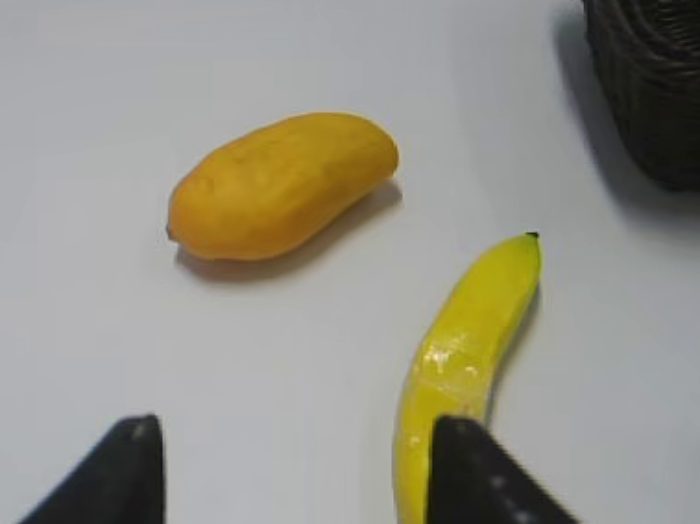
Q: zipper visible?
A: no
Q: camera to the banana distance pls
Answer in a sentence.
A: The z-distance from the camera to the banana is 37.6 centimeters.
